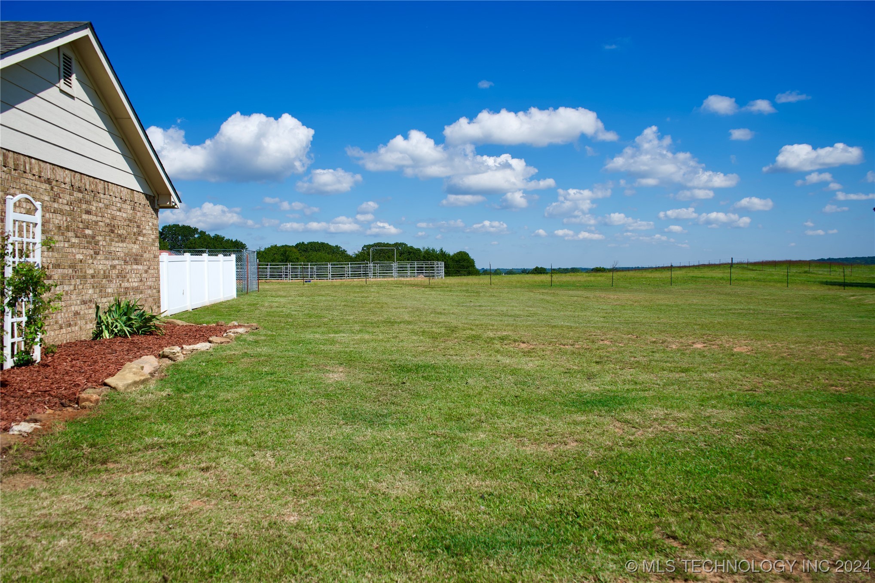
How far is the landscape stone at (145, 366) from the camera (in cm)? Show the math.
Opposite edges: (135, 360), (154, 374)
Real span ≈ 33.0 cm
Span in the image = √((154 − 135)² + (374 − 360)²) = 24 px
Focal length ≈ 490 px
Distance from the camera = focal length × real span / span in the image = 490 × 33.0 / 24 = 673.8 cm
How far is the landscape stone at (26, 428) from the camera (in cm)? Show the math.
Opposite edges: (9, 433), (40, 426)
Real span ≈ 28.4 cm
Span in the image = √((40 − 9)² + (433 − 426)²) = 32 px
Distance from the camera = focal length × real span / span in the image = 490 × 28.4 / 32 = 434.9 cm
